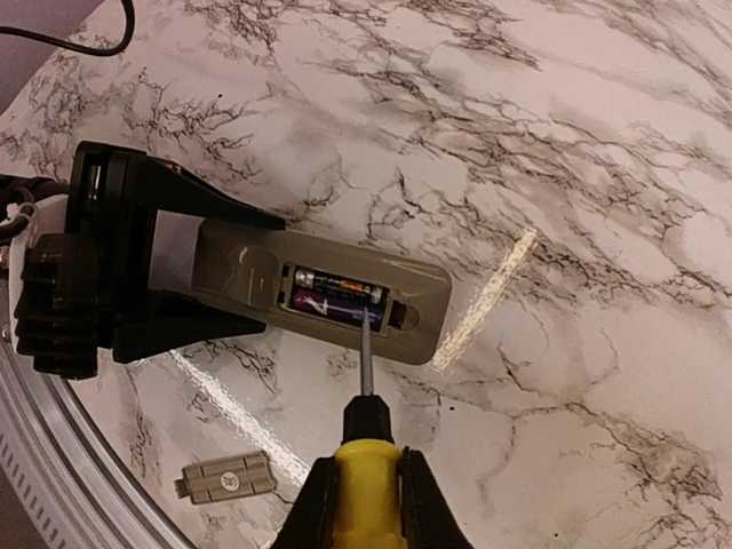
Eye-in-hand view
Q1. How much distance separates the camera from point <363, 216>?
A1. As far as I can tell, point <363, 216> is 221 millimeters from the camera.

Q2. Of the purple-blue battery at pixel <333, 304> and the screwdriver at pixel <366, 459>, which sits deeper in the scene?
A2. Of the purple-blue battery at pixel <333, 304> and the screwdriver at pixel <366, 459>, the camera is farther from the purple-blue battery.

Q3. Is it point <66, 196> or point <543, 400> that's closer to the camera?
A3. Looking at point <66, 196> and point <543, 400>, what sits nearer the lens is point <66, 196>.

